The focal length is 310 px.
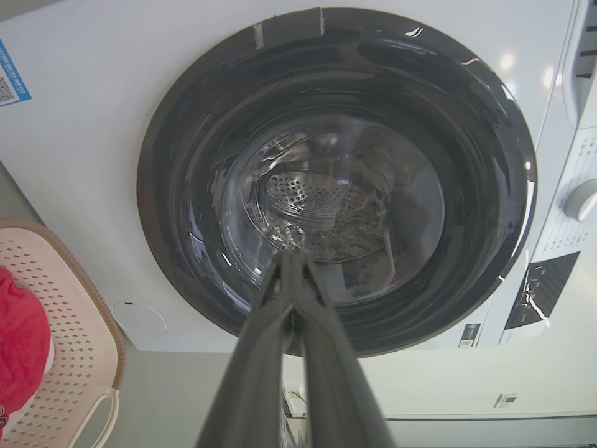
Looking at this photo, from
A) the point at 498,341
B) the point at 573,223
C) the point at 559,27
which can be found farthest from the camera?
the point at 498,341

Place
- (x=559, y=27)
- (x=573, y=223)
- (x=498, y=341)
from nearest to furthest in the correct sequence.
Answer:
(x=559, y=27) < (x=573, y=223) < (x=498, y=341)

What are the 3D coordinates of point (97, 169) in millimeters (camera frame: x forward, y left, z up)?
(383, 261, 71)

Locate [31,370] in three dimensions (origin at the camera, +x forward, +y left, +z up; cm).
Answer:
(36.1, 33.1, -18.2)

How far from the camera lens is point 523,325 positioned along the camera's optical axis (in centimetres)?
49.4

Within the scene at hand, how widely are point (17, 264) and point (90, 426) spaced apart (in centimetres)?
25.2

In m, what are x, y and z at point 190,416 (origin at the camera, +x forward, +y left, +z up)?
(0.842, 0.301, -0.538)

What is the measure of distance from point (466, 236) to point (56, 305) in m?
0.540

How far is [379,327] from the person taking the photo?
0.463m

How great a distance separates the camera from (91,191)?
0.404 meters

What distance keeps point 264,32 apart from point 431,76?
15.6 centimetres

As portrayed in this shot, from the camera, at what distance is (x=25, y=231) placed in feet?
1.108

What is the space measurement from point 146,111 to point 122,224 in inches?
7.13

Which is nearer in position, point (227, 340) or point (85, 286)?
point (85, 286)

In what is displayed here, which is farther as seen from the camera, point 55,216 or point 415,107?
point 55,216

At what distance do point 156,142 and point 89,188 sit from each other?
0.153 m

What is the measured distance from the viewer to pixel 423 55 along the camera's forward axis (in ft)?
0.866

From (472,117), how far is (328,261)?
28.6 centimetres

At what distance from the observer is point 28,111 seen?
0.345 meters

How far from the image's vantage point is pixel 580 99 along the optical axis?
0.953 feet

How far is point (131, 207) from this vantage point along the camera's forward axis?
0.412 m

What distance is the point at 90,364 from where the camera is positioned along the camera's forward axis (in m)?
0.434
